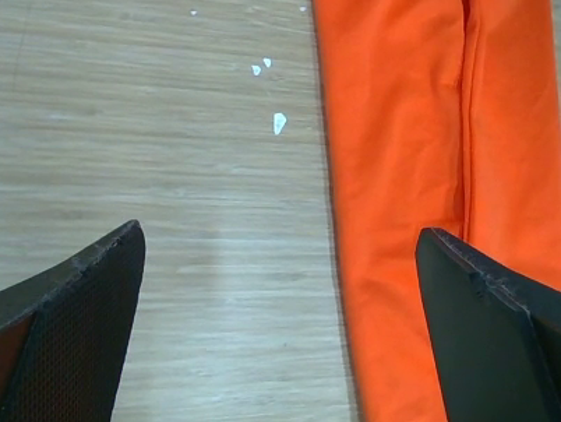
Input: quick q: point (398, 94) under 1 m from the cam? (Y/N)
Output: Y
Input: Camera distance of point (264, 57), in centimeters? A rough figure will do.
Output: 39
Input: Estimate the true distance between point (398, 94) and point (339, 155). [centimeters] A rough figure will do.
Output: 7
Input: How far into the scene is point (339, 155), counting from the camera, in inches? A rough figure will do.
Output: 15
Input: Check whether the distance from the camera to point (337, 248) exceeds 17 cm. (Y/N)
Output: Y
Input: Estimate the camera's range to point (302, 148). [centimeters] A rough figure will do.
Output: 39
